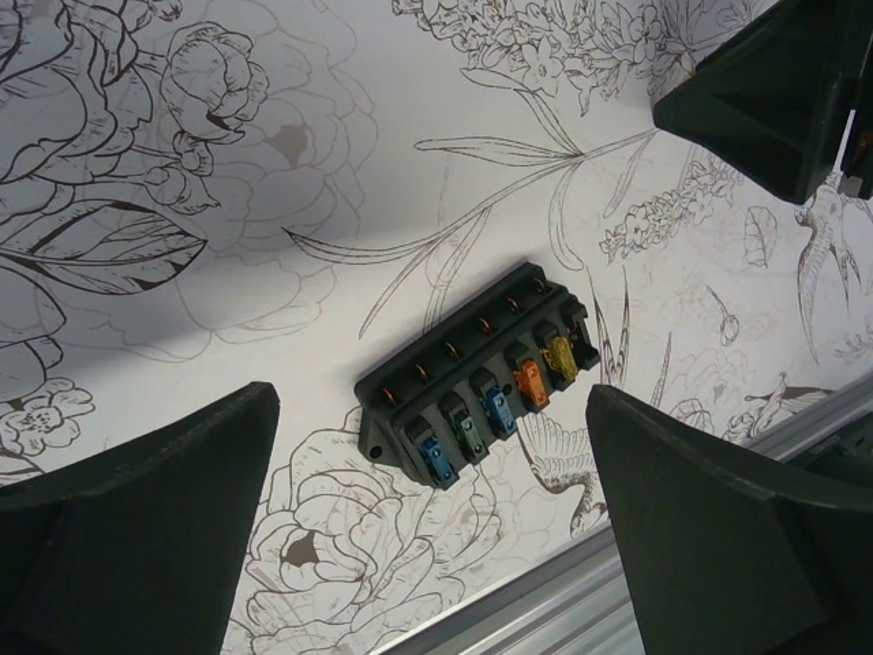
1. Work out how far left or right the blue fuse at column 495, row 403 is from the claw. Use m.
0.028 m right.
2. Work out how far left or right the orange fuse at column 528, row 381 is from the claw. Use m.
0.041 m right.
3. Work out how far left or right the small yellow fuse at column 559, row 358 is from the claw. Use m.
0.054 m right.
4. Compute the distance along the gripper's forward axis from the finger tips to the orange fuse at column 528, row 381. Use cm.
Around 3.2 cm.
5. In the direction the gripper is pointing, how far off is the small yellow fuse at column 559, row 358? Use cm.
Around 4.2 cm.
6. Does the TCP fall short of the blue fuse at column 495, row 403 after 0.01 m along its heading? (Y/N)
Y.
